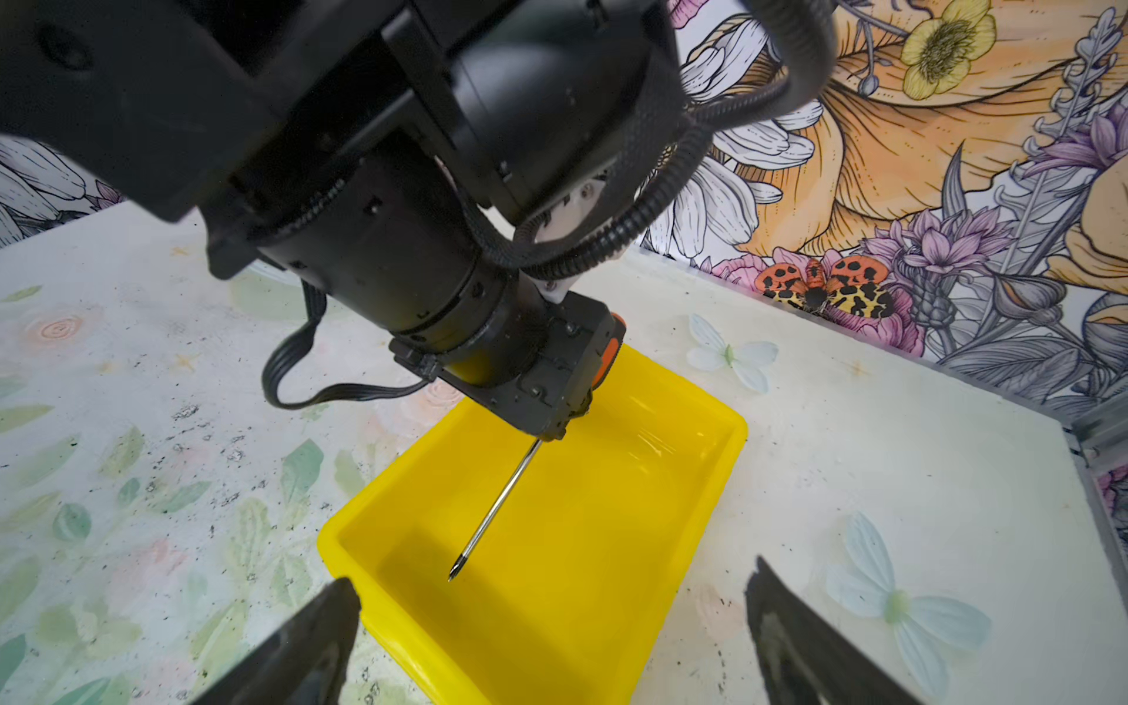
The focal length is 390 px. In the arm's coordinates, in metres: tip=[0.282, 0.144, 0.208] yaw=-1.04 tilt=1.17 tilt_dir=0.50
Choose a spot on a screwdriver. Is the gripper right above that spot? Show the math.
Screwdriver: pixel (464, 556)
Going straight down, the gripper lands at: (525, 676)
Offset right in the picture ≈ -0.046 m
Offset up in the picture ≈ 0.064 m
Picture right, in the arm's axes = (cos(yaw), sin(yaw)) = (cos(-1.04), sin(-1.04)) = (0.506, -0.862)
Picture up, in the arm's axes = (-sin(yaw), cos(yaw)) = (0.862, 0.506)
Move = offset right × picture right + offset up × picture up = -0.046 × (0.506, -0.862) + 0.064 × (0.862, 0.506) = (0.032, 0.072) m
New position = tip + move = (0.282, 0.144) + (0.032, 0.072) = (0.314, 0.216) m
Distance to move = √(0.032² + 0.072²) = 0.079 m
Lined up (within 0.02 m)? 0.079 ≥ 0.02, so no
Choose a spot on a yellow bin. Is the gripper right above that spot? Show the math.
Yellow bin: pixel (542, 627)
Going straight down, the gripper lands at: (525, 676)
Offset right in the picture ≈ 0.010 m
Offset up in the picture ≈ 0.025 m
Picture right, in the arm's axes = (cos(yaw), sin(yaw)) = (cos(-1.04), sin(-1.04)) = (0.506, -0.862)
Picture up, in the arm's axes = (-sin(yaw), cos(yaw)) = (0.862, 0.506)
Move = offset right × picture right + offset up × picture up = 0.010 × (0.506, -0.862) + 0.025 × (0.862, 0.506) = (0.027, 0.004) m
New position = tip + move = (0.282, 0.144) + (0.027, 0.004) = (0.309, 0.148) m
Distance to move = √(0.027² + 0.004²) = 0.027 m
Lined up (within 0.02 m)? 0.027 ≥ 0.02, so no
